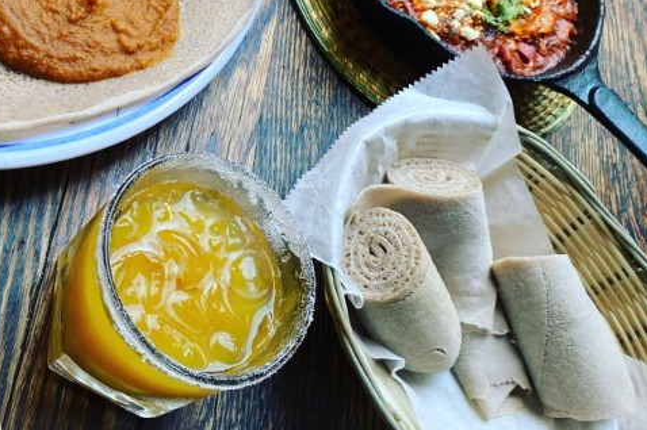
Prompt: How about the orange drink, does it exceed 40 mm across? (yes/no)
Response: Yes

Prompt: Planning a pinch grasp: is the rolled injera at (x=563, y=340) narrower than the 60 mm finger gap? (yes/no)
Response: Yes

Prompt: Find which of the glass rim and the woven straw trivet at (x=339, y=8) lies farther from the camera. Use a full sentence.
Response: Of the glass rim and the woven straw trivet at (x=339, y=8), the one with the larger depth is the woven straw trivet.

